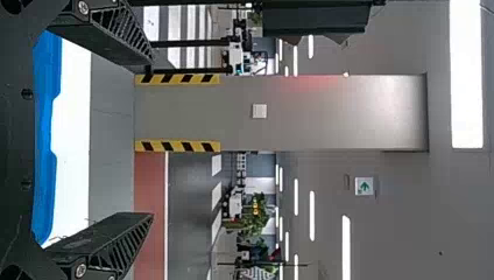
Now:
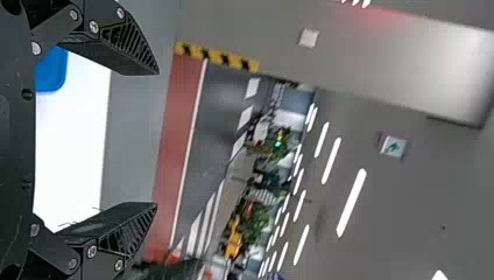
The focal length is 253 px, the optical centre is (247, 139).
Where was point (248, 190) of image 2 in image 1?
[238, 273]
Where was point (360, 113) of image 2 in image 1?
[323, 163]
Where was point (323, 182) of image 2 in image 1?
[312, 240]
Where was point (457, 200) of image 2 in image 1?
[438, 221]
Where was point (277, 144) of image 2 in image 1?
[255, 212]
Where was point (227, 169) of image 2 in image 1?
[211, 256]
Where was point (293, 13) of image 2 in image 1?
[239, 94]
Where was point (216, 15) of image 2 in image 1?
[170, 110]
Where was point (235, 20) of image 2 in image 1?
[189, 110]
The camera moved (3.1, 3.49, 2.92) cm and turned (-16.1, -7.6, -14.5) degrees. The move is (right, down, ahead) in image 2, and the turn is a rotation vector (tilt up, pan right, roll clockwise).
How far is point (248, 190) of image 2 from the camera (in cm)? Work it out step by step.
Match in image 1: (238, 273)
Lens distortion: small
With the camera's turn undone = (238, 273) rotated by (16.1, 7.6, 14.5) degrees = (249, 191)
Shift in x = 249 - 248 = 1 px, too small to triangulate
Estimated depth ~ 1242.8 cm
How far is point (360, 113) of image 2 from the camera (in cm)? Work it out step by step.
Match in image 1: (323, 163)
Lens distortion: small
With the camera's turn undone = (323, 163) rotated by (16.1, 7.6, 14.5) degrees = (362, 115)
Shift in x = 362 - 360 = 2 px, too small to triangulate
Estimated depth ~ 540.2 cm
